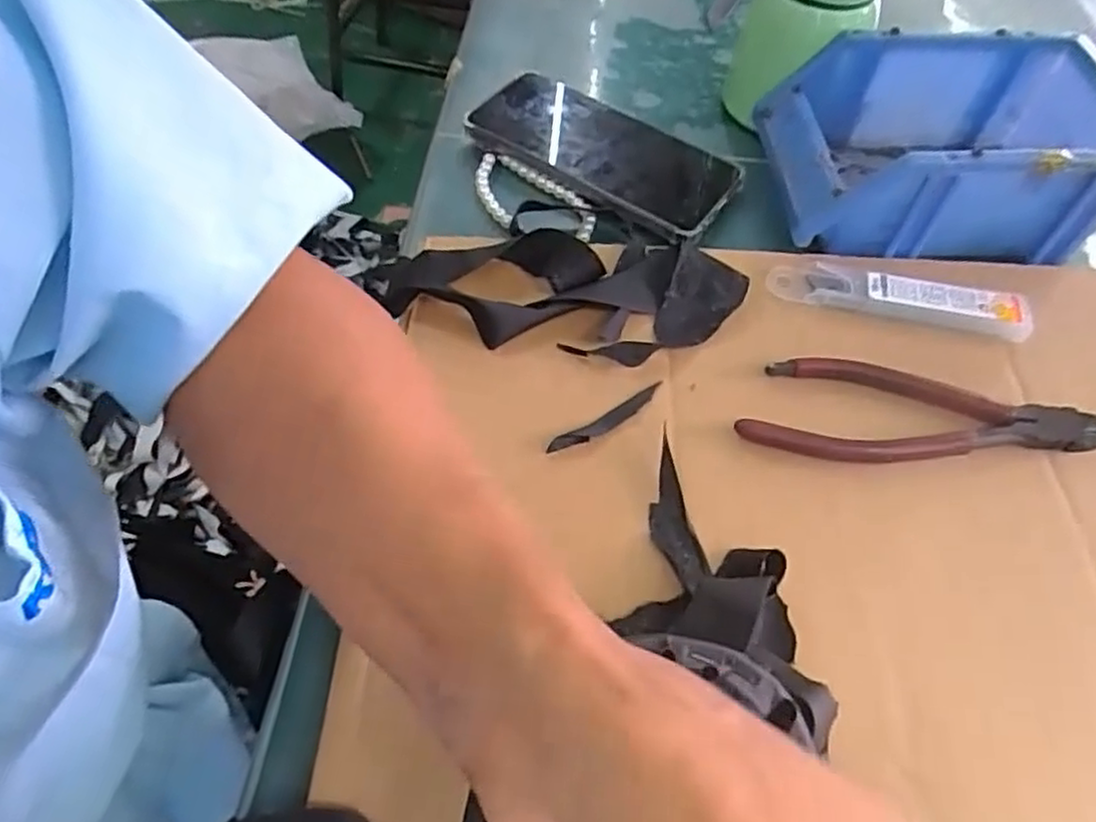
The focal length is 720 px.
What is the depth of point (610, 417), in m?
0.322
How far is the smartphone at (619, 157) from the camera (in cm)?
43.3
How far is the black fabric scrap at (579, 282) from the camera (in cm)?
36.2
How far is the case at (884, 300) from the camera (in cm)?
36.3
